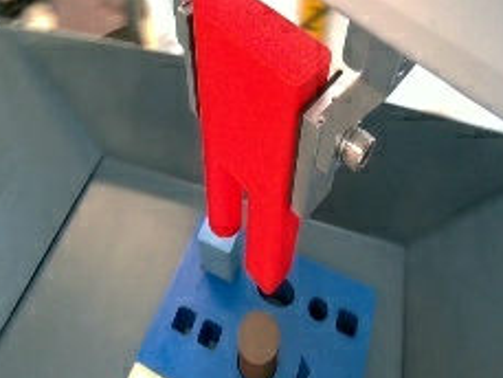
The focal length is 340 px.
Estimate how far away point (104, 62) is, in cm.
48.2
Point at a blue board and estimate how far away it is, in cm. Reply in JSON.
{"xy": [189, 341], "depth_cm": 37.7}
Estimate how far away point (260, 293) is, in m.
0.426
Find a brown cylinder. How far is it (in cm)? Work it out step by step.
Pixel: (258, 335)
Opposite edges: (238, 349), (277, 349)
Size in the image = 277 - 238 = 39 px
True size: about 3.7 cm
Distance from the camera = focal length * true size / size in the image = 340 * 3.7 / 39 = 32.3 cm
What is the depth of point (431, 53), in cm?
6.6
